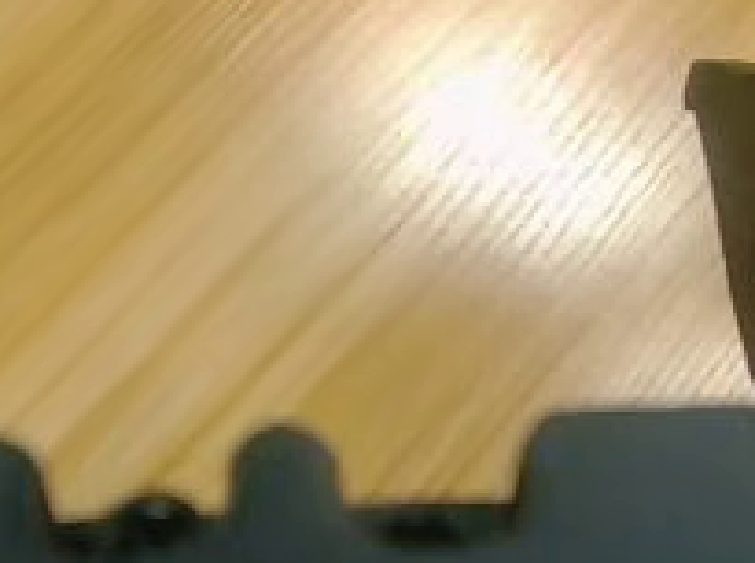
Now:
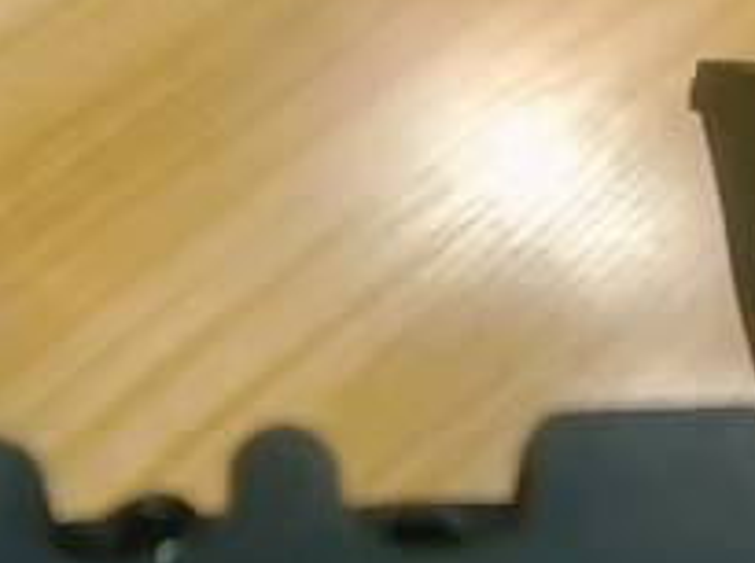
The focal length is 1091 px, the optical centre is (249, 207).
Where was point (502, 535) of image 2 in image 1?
on the gripper
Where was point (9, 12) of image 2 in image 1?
out of view
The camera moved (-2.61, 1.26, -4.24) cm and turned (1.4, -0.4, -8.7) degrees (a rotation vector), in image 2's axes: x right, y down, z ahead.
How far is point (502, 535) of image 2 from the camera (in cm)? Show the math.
Match in image 1: it moves with the camera, so can't triangulate
Depth ≈ 5.2 cm
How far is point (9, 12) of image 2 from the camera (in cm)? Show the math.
Match in image 1: out of view, so can't triangulate
Depth ≈ 29.6 cm
